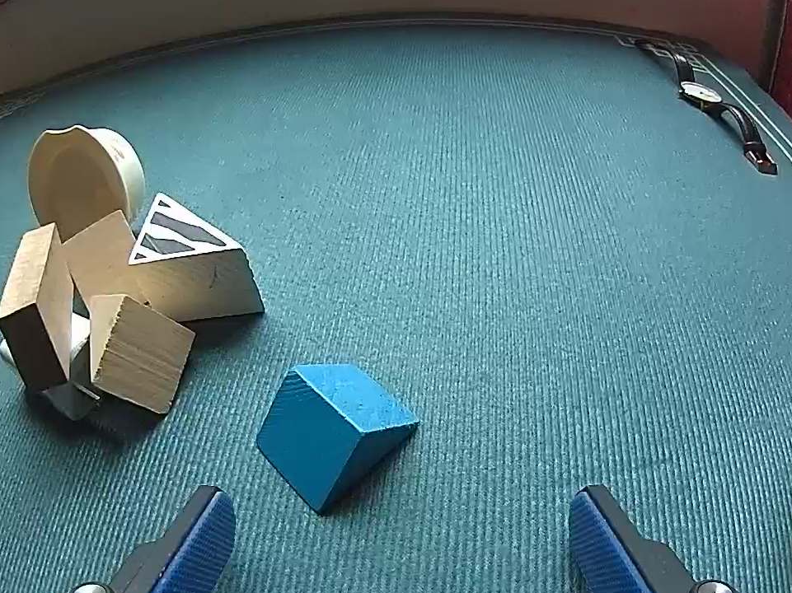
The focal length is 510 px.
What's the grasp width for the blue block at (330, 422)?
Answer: Around 3.7 cm
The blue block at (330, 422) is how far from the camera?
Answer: Around 12.4 cm
